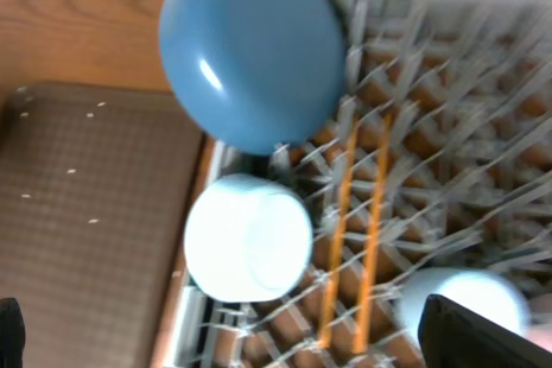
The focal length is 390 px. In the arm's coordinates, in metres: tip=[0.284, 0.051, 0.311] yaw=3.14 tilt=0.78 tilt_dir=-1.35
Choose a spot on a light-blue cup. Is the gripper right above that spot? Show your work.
Light-blue cup: pixel (253, 40)
Going straight down, the gripper lands at: (291, 322)
Offset right in the image ~ -0.013 m
Offset up in the image ~ 0.227 m
Image right, in the arm's axes = (cos(yaw), sin(yaw)) = (cos(3.14), sin(3.14)) = (-1.000, 0.002)
Image up, in the arm's axes = (-sin(yaw), cos(yaw)) = (-0.002, -1.000)
Move = offset right * image right + offset up * image up = -0.013 * (-1.000, 0.002) + 0.227 * (-0.002, -1.000) = (0.013, -0.227) m
Goal = tip + move = (0.284, 0.051) + (0.013, -0.227) = (0.297, -0.176) m
Distance to move = sqrt(0.013**2 + (-0.227)**2) = 0.227 m
Lined up (within 0.02 m)? 0.227 >= 0.02, so no
